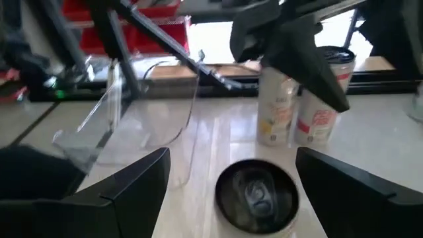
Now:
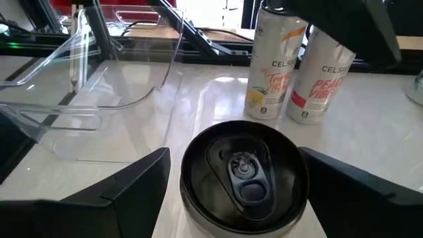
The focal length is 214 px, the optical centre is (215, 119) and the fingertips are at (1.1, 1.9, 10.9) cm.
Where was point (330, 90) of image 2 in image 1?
[329, 118]
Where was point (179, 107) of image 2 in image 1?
[200, 138]
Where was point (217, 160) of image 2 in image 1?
[237, 187]
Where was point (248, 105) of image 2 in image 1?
[260, 133]
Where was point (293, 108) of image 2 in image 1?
[299, 134]
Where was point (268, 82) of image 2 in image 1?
[274, 115]
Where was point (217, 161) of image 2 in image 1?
[238, 188]
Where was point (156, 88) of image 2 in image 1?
[183, 129]
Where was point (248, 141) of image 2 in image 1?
[258, 172]
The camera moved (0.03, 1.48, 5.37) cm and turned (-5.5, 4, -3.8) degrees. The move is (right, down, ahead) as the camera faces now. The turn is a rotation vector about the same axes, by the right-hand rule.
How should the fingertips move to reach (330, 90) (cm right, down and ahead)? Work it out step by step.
Same point in image 1: (329, 118)
Lens distortion: small
Corrected for the turn = (329, 118) rotated by (5.5, -4, 3.8) degrees = (311, 105)
Disparity in x = 311 - 330 = -19 px
Pixels from centre = 311 - 215 = 96 px
Depth = (focal length * move right - pixels from centre * move ahead) / disparity = (214 * 0.03 - 96 * 5.37) / (-19) = (6.42 - 515.52) / (-19) = -509.1 / (-19) = 26.8 cm
Right of the camera = (x - centre x) * depth / focal length = (330 - 215) * 26.8 / 214 = 14.4 cm
Down from the camera = (y - centre y) * depth / focal length = (90 - 119) * 26.8 / 214 = -3.6 cm
From the fingertips = (right, down, depth) - fingertips = (14.4, -3.6, 26.8) - (1.1, 1.9, 10.9) = (13.3, -5.5, 15.9) cm
Between the fingers? no
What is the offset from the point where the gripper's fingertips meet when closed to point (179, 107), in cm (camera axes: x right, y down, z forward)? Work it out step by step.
Same point in image 1: (200, 138)
Lens distortion: small
Corrected for the turn = (200, 138) rotated by (5.5, -4, 3.8) degrees = (184, 116)
Disparity in y = 116 - 107 = 9 px, too small to triangulate
Depth: about 34.6 cm
Right of the camera = (x - centre x) * depth / focal length = (179 - 215) * 34.6 / 214 = -5.8 cm
Down from the camera = (y - centre y) * depth / focal length = (107 - 119) * 34.6 / 214 = -1.9 cm
From the fingertips = (right, down, depth) - fingertips = (-5.8, -1.9, 34.6) - (1.1, 1.9, 10.9) = (-6.9, -3.8, 23.7) cm
Between the fingers? no
